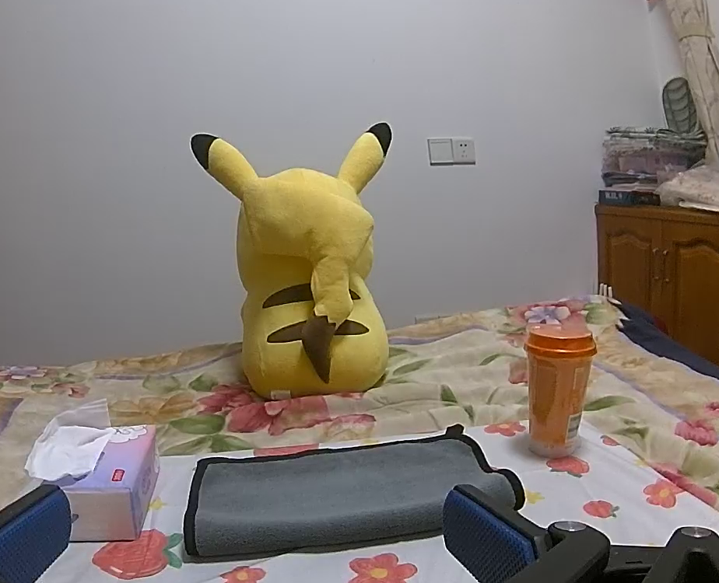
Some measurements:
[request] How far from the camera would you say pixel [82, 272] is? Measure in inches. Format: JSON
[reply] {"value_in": 67.5}
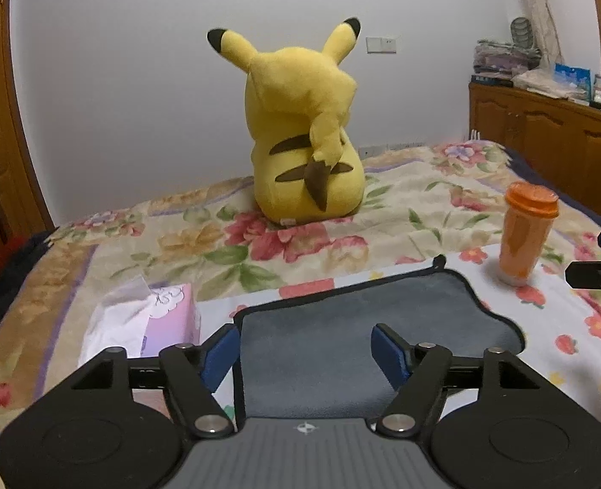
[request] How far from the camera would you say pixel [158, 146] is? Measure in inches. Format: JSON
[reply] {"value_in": 55.4}
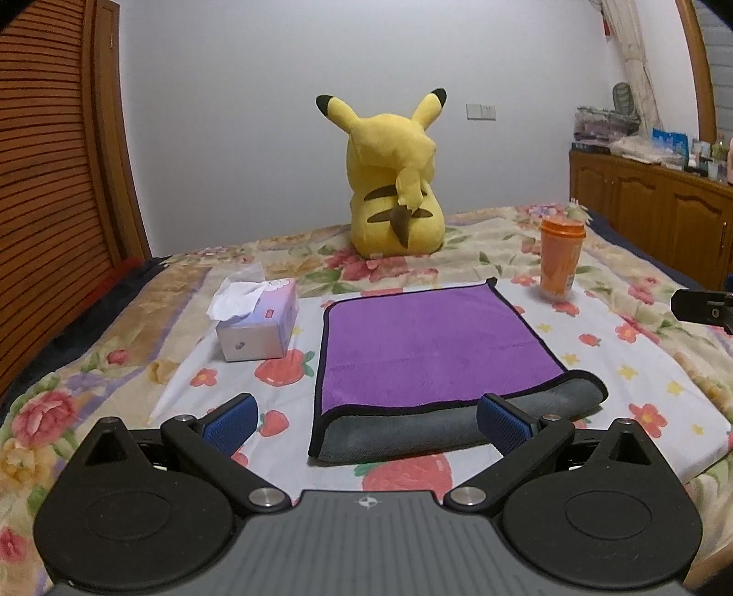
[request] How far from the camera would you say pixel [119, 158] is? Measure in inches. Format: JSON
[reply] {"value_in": 51.7}
